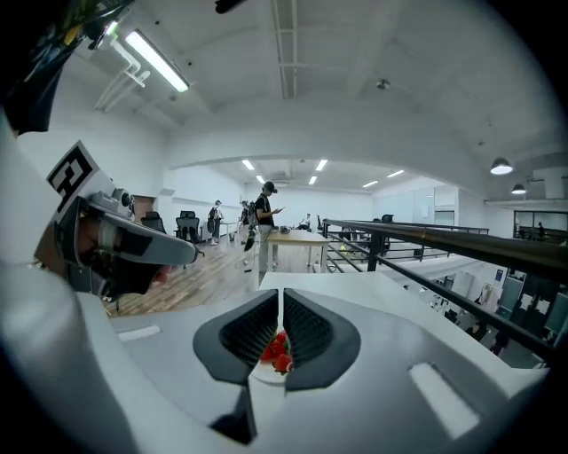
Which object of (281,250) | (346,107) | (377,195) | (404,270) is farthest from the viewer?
(377,195)

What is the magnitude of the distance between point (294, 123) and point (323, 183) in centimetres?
304.8

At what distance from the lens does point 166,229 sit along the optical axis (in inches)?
96.53

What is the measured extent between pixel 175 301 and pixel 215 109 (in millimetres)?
3318

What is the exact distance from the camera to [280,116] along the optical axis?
77.70 inches

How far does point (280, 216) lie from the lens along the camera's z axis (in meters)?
4.979

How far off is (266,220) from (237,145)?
1455 millimetres

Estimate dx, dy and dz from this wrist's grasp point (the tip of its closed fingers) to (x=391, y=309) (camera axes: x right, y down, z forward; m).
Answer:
(0.364, 0.232, 0.221)

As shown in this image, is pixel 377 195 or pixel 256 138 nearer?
pixel 256 138

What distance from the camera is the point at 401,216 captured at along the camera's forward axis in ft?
12.315

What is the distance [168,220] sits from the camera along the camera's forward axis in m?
2.499

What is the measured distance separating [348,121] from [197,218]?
3363mm

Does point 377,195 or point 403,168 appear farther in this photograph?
point 377,195

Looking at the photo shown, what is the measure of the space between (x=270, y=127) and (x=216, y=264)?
108.85 inches

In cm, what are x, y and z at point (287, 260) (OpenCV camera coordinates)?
(6.0, 79.3, 287.7)

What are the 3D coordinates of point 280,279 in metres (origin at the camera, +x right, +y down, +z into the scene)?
(-0.016, 0.251, 0.577)

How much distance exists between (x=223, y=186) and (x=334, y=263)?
437.7 centimetres

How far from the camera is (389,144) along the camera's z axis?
6.160 feet

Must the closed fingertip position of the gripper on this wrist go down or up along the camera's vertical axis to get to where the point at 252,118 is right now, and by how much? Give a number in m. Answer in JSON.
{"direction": "up", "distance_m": 1.972}

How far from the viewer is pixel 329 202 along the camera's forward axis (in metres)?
4.808

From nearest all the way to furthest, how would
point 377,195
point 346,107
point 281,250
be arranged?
1. point 346,107
2. point 281,250
3. point 377,195

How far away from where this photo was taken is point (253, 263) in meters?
2.642

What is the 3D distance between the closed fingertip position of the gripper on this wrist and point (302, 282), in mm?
503

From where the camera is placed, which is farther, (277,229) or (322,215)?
(322,215)

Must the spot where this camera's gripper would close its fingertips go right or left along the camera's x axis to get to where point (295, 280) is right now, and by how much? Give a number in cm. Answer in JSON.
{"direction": "right", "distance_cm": 5.5}

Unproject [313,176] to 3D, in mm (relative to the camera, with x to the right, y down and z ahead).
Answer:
(1045, -1690, 4559)

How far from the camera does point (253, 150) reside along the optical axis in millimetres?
2119
